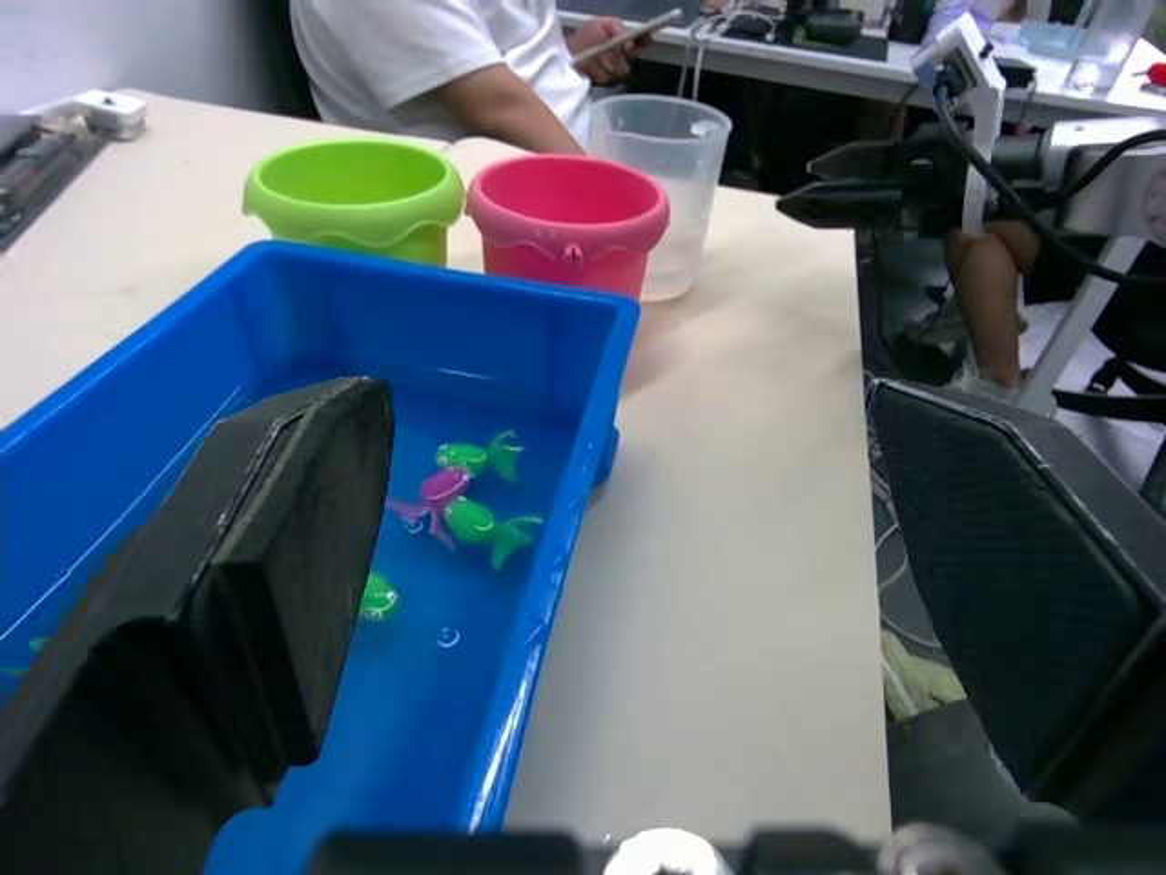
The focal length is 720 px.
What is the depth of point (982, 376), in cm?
135.6
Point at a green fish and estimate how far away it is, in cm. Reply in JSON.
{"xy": [470, 456], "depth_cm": 32.9}
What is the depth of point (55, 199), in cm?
55.1
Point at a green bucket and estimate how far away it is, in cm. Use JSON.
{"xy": [394, 205], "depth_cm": 36.5}
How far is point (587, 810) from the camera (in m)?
0.230
